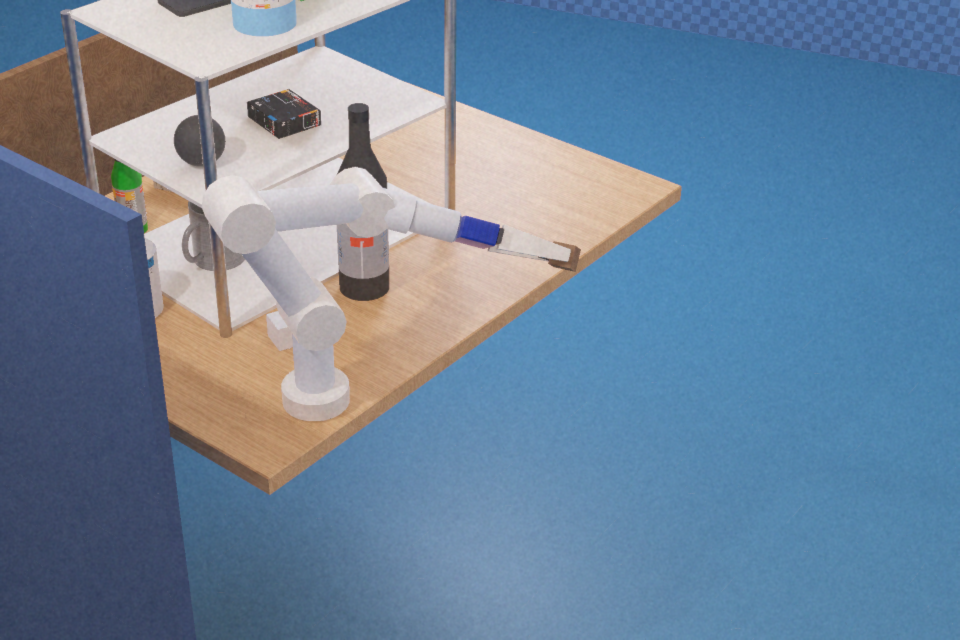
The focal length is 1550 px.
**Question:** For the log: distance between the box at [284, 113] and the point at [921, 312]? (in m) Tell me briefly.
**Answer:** A string stretched from the box at [284, 113] to the point at [921, 312] would measure 1.89 metres.

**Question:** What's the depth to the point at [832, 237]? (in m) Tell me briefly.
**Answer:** The depth of the point at [832, 237] is 3.89 metres.

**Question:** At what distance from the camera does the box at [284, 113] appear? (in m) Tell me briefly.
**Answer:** Along the camera's viewing axis, the box at [284, 113] is 2.30 metres out.

